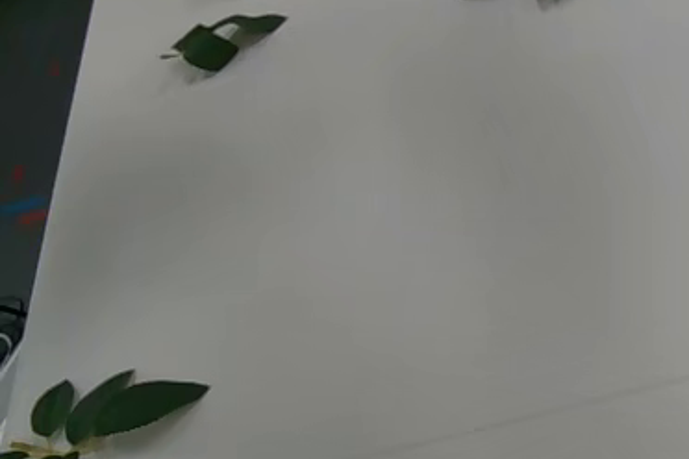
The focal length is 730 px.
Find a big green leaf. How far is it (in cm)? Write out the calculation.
Pixel: (139, 406)
Edges: (95, 424), (190, 383)
Apparent span = √((190 − 95)² + (424 − 383)²) = 103 px
True span ≈ 6.9 cm
Distance from the camera = focal length × true span / apparent span = 730 × 6.9 / 103 = 48.9 cm
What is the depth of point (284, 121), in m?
0.595
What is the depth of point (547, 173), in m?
0.492
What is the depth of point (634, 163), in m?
0.476
